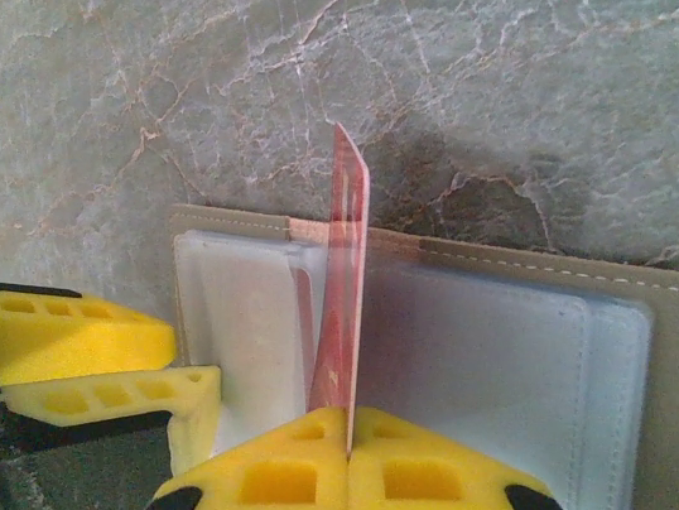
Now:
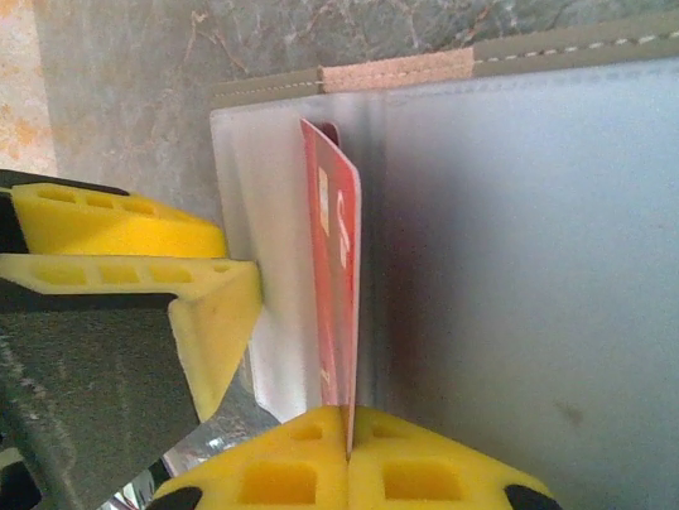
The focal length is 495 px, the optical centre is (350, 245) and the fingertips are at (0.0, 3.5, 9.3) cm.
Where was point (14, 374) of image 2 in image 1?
[36, 504]
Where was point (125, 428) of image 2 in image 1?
out of view
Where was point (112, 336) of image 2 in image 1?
[119, 457]
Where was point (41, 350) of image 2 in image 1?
[60, 479]
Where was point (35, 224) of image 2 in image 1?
[2, 340]
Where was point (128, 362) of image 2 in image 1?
[129, 478]
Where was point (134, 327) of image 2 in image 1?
[137, 446]
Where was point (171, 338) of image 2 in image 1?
[166, 452]
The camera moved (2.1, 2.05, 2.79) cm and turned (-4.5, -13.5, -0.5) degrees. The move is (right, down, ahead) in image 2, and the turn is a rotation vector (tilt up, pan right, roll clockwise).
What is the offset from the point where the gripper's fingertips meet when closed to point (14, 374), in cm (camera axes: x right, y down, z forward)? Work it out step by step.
In image 1: (36, 504)
Lens distortion: small
Corrected for the turn = (36, 504) rotated by (4.5, 13.5, 0.5) degrees = (186, 430)
Shift in x = 186 − 14 = 172 px
Pixels from centre = 186 − 350 = -164 px
Depth = (focal length × move right − pixels from centre × move ahead) / shift = (495 × 2.1 − (-164) × 2.79) / 172 = (1039.5 − (-457.56)) / 172 = 1497.06 / 172 = 8.7 cm
Right of the camera = (x − centre x) × depth / focal length = (14 − 350) × 8.7 / 495 = -5.9 cm
Down from the camera = (y − centre y) × depth / focal length = (374 − 245) × 8.7 / 495 = 2.3 cm
Offset = (right, down, depth) − fingertips = (-5.9, 2.3, 8.7) − (0.0, 3.5, 9.3) = (-5.9, -1.2, -0.6) cm
Would closing now pinch that exact spot? no
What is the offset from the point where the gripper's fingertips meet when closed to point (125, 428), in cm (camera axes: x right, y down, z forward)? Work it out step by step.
In image 1: out of view, so can't triangulate
Depth by eye ≈ 10.7 cm
Right of the camera = (x − centre x) × depth / focal length = (125 − 350) × 10.7 / 495 = -4.9 cm
Down from the camera = (y − centre y) × depth / focal length = (428 − 245) × 10.7 / 495 = 4.0 cm
Offset = (right, down, depth) − fingertips = (-4.9, 4.0, 10.7) − (0.0, 3.5, 9.3) = (-4.9, 0.5, 1.4) cm
Would closing now pinch that exact spot? maybe
